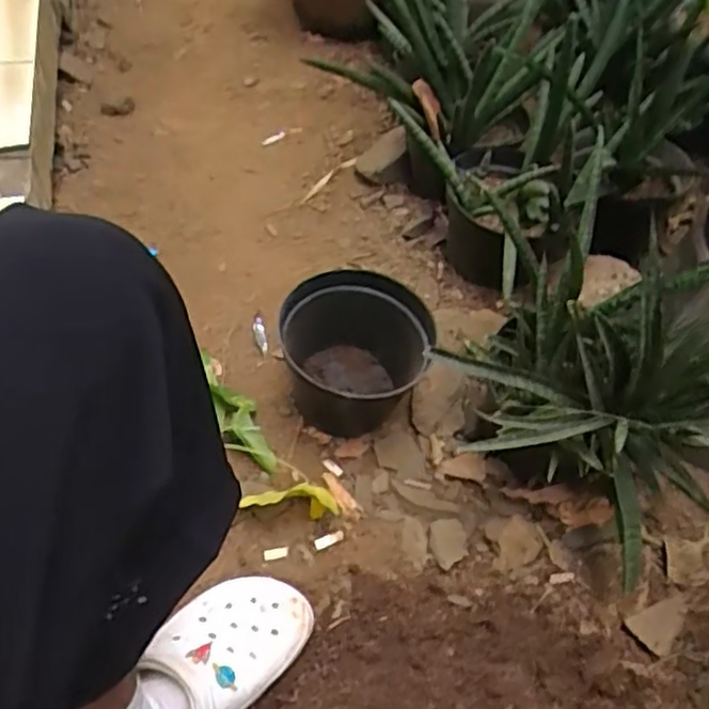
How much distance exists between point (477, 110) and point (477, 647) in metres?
0.72

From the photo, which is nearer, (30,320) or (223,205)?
(30,320)

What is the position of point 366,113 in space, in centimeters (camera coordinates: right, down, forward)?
(2.2, -42.7, 128.3)

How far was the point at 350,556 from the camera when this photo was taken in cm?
77.8

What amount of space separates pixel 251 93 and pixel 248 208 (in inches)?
13.40

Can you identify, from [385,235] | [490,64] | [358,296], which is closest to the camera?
[358,296]

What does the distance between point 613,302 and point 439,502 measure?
0.28 meters

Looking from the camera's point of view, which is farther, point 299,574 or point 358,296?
point 358,296

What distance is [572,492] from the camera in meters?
0.79

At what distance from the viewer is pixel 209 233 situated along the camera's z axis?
3.531ft

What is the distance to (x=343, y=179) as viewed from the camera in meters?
1.18

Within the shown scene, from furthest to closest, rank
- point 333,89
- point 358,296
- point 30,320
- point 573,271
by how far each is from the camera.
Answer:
point 333,89, point 358,296, point 573,271, point 30,320

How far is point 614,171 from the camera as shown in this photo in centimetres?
92.8

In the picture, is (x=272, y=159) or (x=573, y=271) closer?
(x=573, y=271)

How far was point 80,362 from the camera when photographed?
354mm

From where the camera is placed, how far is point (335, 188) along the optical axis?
3.816ft

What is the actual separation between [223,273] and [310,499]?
38.7 centimetres

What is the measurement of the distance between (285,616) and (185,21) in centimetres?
128.5

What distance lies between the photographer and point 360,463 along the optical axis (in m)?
0.84

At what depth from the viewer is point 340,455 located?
85.0 cm

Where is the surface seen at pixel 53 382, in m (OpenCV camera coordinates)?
(-0.147, 0.014, 0.353)

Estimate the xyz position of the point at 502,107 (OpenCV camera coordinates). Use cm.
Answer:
(22.1, -36.9, 108.0)

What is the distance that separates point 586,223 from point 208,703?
1.937ft
